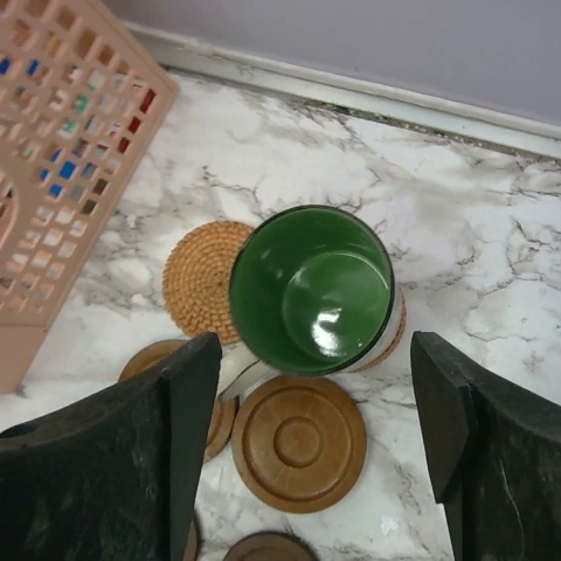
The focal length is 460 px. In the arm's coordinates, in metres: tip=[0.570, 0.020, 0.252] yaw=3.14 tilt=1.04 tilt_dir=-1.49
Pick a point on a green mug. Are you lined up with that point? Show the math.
Green mug: at (311, 292)
Going straight down, the gripper lands at: (362, 347)
Error right in the picture ≈ -0.041 m
Error up in the picture ≈ 0.045 m
Picture right, in the arm's axes = (cos(yaw), sin(yaw)) = (cos(3.14), sin(3.14)) = (-1.000, 0.002)
Picture up, in the arm's axes = (-sin(yaw), cos(yaw)) = (-0.002, -1.000)
Move = error right × picture right + error up × picture up = -0.041 × (-1.000, 0.002) + 0.045 × (-0.002, -1.000) = (0.041, -0.045) m
Goal = tip + move = (0.570, 0.020) + (0.041, -0.045) = (0.611, -0.025) m
Length of the move = √(0.041² + (-0.045)²) = 0.061 m
Lined up (within 0.02 m)? 0.061 ≥ 0.02, so no
